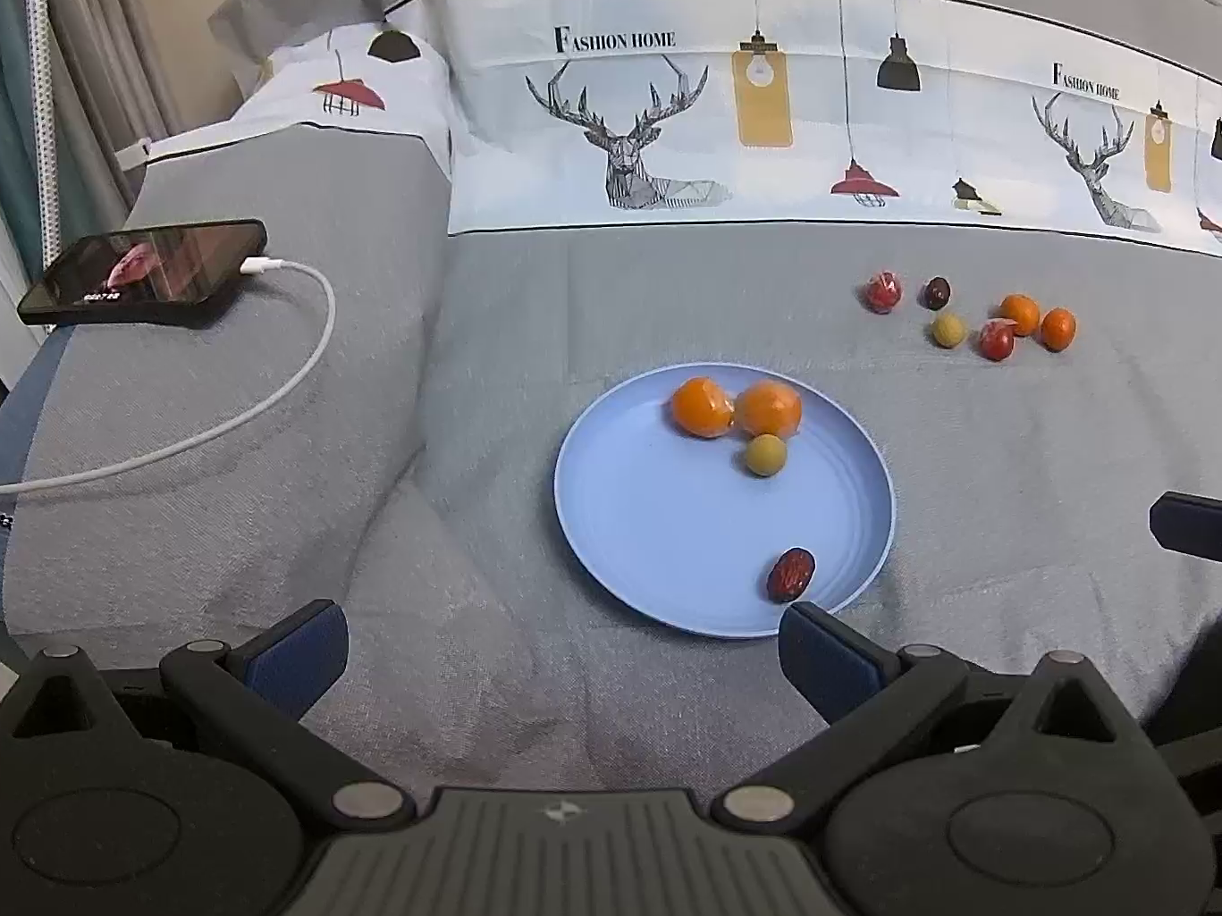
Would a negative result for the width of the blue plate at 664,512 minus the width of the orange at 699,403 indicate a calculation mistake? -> yes
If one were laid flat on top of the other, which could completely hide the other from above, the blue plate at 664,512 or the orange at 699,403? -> the blue plate
